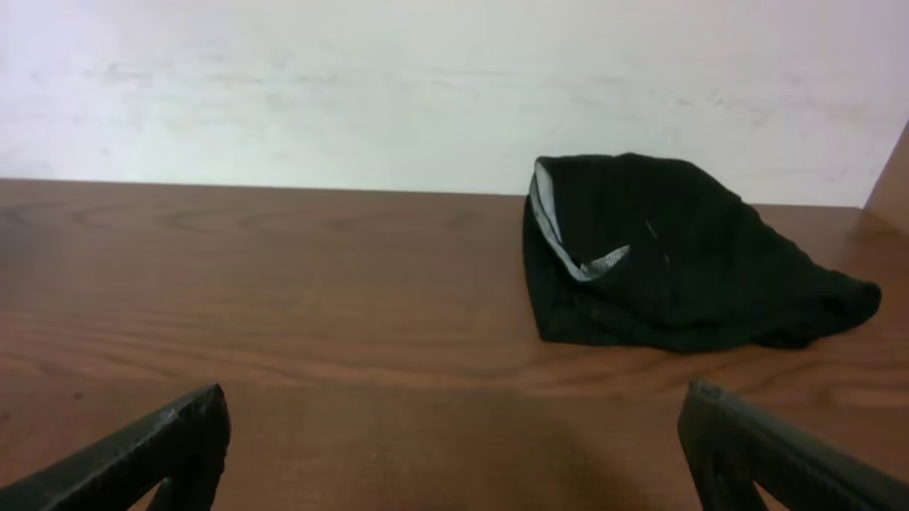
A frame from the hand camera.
The black fabric at <715, 286> is located 377 mm from the end effector's fingertips.
